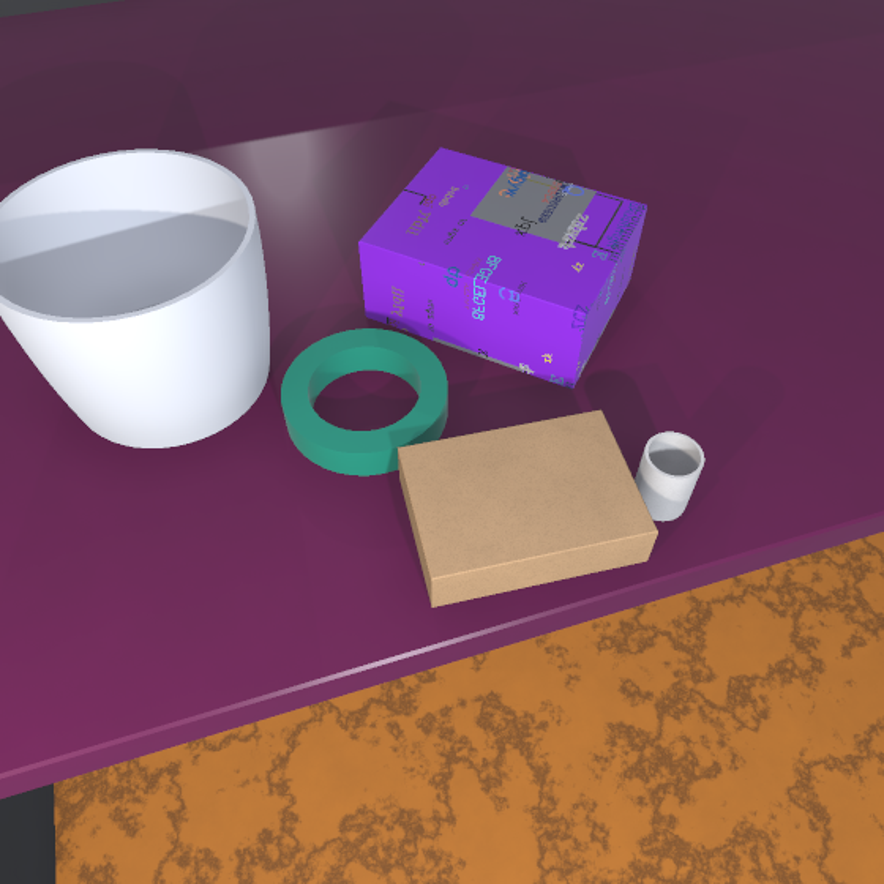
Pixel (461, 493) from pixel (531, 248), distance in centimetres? 18.8 cm
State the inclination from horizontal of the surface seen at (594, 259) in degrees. 0°
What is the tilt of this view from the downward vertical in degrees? 38°
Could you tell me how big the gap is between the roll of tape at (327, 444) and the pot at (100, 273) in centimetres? 1.7 cm
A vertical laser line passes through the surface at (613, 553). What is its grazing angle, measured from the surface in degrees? 0°
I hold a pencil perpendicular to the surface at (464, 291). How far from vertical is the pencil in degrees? 90°
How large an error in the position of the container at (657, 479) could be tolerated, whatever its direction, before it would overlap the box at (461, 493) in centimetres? 0.7 cm
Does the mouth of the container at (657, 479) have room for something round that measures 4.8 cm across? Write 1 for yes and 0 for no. 0
